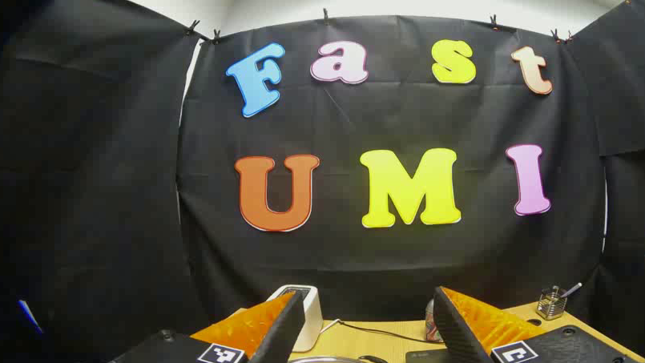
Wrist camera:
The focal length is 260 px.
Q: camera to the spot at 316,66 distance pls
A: 732 millimeters
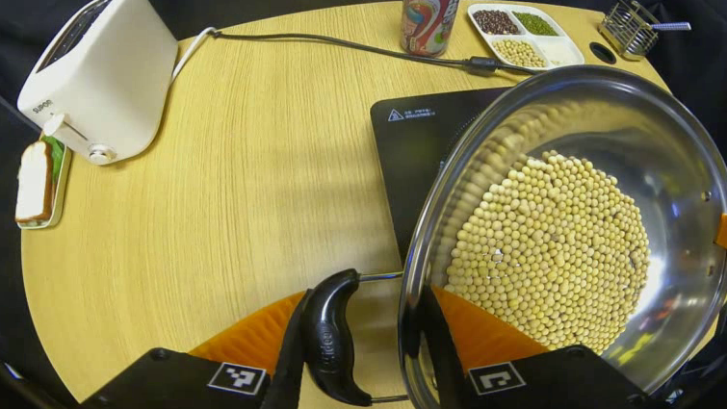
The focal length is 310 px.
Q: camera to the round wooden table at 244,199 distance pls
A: 226 millimeters
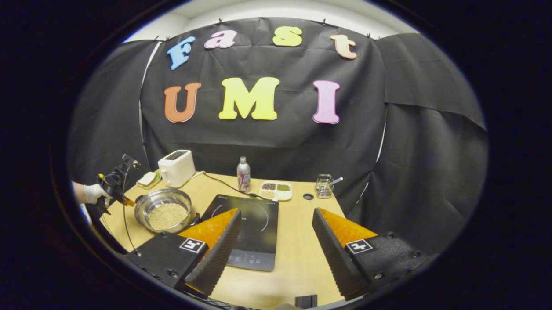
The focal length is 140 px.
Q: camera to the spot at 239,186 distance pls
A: 662 millimeters
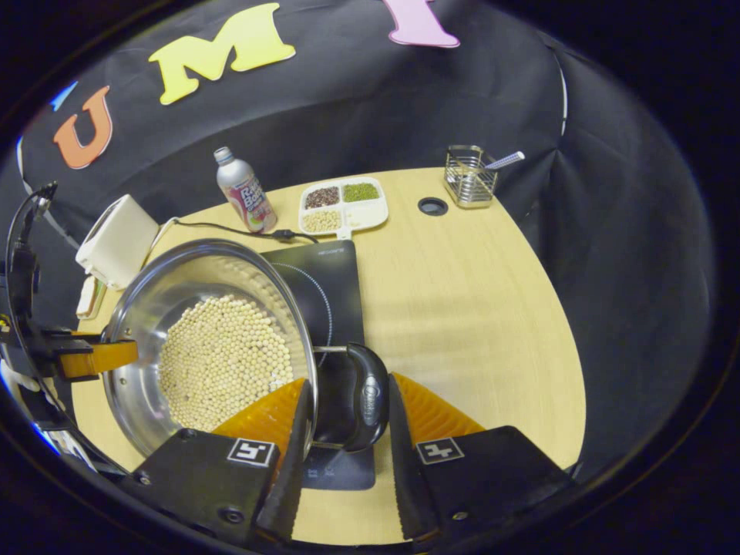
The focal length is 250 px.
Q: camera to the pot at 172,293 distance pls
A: 209 millimeters
